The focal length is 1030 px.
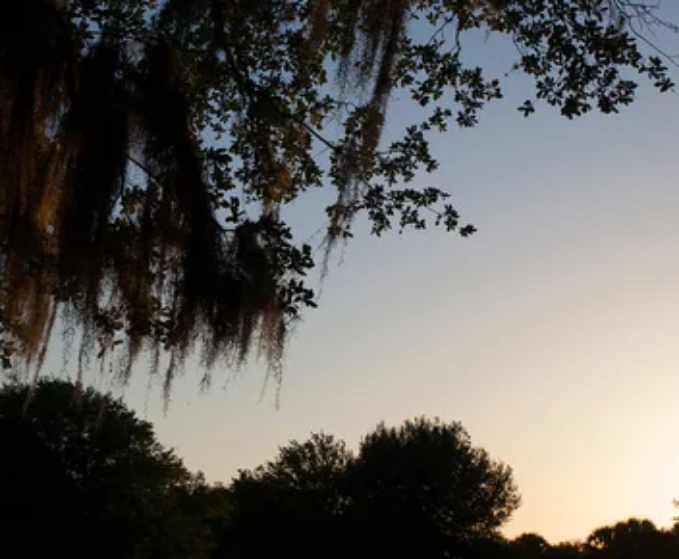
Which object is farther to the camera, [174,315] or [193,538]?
[193,538]

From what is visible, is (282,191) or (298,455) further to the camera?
(298,455)

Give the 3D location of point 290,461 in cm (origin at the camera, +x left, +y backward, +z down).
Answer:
(223, -4722, 830)

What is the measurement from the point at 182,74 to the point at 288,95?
2680 mm

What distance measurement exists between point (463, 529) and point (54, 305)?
125ft

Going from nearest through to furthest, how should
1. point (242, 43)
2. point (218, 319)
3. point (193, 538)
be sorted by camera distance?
1. point (218, 319)
2. point (242, 43)
3. point (193, 538)

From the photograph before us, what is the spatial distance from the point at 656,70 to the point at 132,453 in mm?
39928

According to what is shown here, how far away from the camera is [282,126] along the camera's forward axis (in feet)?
30.7

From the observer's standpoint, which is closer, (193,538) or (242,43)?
(242,43)

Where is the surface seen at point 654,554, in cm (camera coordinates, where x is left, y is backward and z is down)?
(-173, -559, 151)

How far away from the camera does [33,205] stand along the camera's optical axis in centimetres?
680

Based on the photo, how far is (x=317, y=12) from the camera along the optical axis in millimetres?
6782

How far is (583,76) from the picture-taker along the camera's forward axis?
9.04 m

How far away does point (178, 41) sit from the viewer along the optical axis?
688 cm

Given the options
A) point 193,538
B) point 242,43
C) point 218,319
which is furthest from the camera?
point 193,538

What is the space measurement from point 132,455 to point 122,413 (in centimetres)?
205

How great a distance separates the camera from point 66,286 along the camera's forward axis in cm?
636

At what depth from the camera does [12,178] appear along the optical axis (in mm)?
6489

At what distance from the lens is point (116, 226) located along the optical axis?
6.65 metres

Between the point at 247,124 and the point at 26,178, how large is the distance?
307 centimetres

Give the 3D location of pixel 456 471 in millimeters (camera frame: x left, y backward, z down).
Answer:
(-5013, -44065, 8229)

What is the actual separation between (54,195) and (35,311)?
817 mm

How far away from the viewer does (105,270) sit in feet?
21.7
